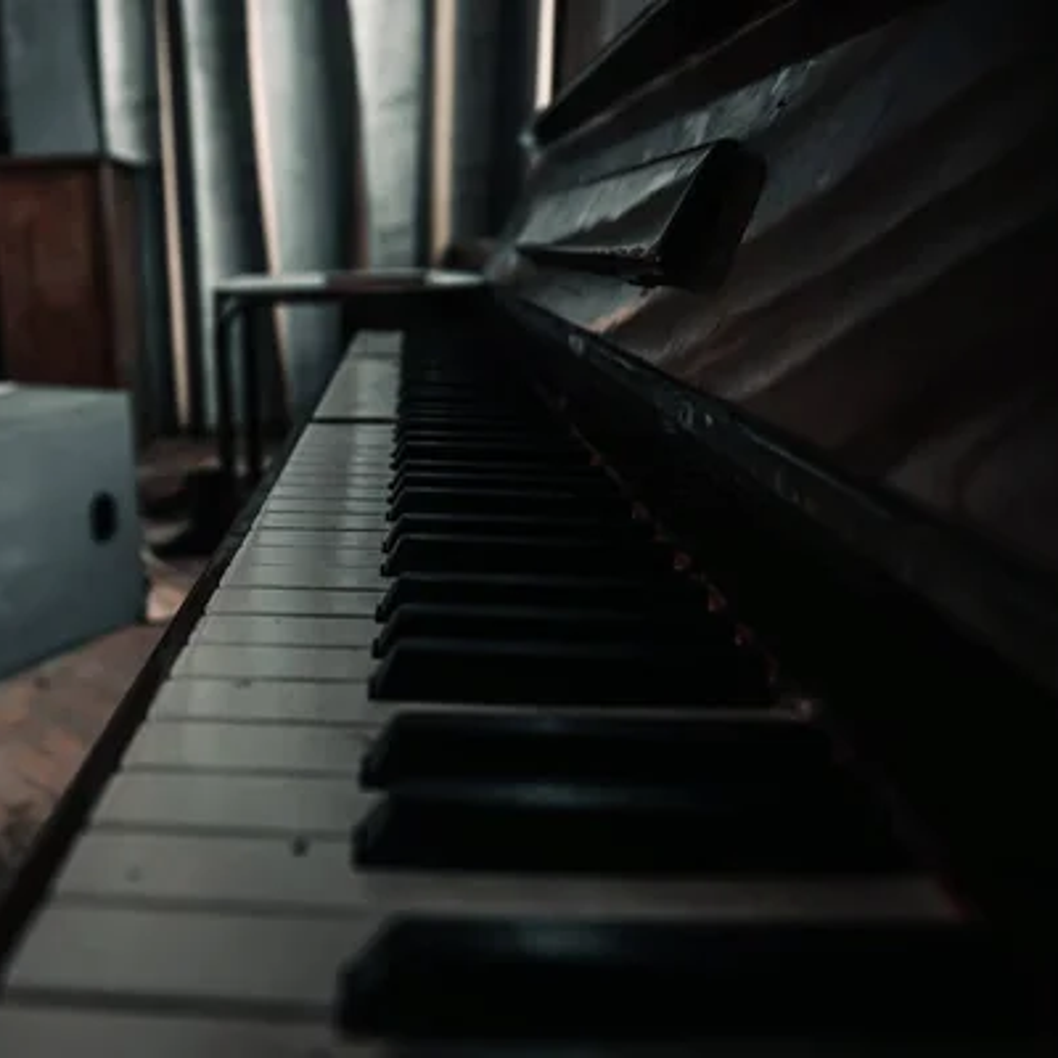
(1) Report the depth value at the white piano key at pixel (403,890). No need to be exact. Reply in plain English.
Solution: Approximately 22 centimetres.
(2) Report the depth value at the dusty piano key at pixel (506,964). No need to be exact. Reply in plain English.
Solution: Approximately 21 centimetres.
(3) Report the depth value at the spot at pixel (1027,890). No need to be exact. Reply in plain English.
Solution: Approximately 21 centimetres.
